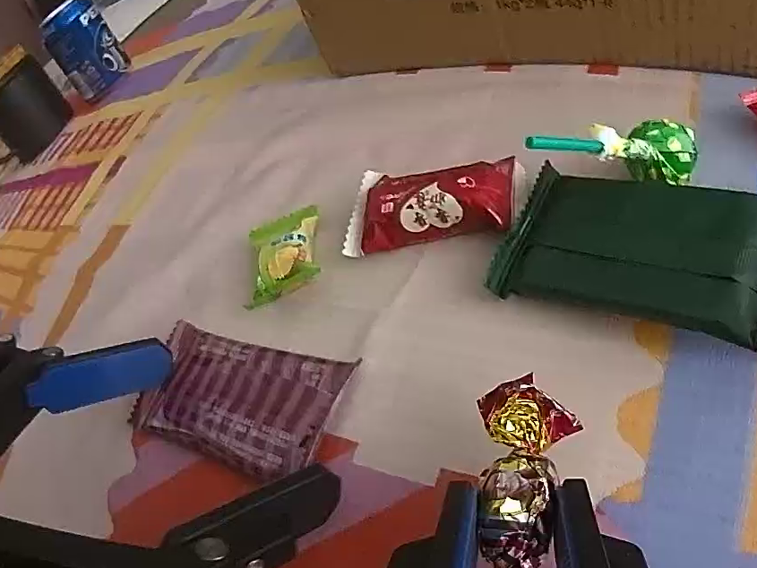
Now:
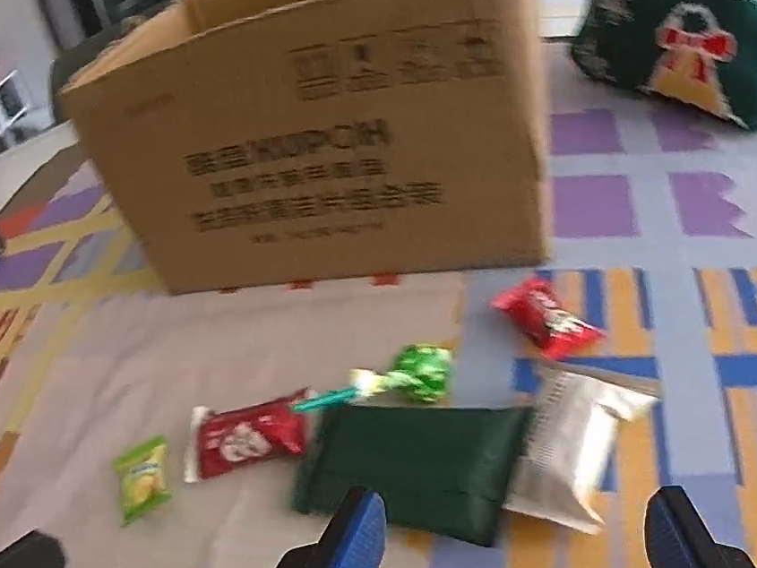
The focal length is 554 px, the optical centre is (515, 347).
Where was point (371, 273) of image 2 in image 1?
[585, 61]
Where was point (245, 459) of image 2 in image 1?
[427, 229]
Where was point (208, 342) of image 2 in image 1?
[380, 119]
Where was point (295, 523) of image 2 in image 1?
[486, 310]
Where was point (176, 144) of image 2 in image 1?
out of view
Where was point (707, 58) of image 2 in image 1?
out of view
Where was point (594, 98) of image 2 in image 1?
out of view
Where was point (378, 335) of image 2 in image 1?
[597, 119]
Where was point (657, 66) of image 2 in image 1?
out of view
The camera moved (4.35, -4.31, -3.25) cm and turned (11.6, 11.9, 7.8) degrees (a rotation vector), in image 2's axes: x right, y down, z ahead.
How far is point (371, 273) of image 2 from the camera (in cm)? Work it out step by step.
Match in image 1: (585, 61)
Lens distortion: too large to triangulate
Estimated depth ~ 28.0 cm
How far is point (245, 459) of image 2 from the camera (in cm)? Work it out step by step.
Match in image 1: (427, 229)
Lens distortion: too large to triangulate
Estimated depth ~ 21.1 cm
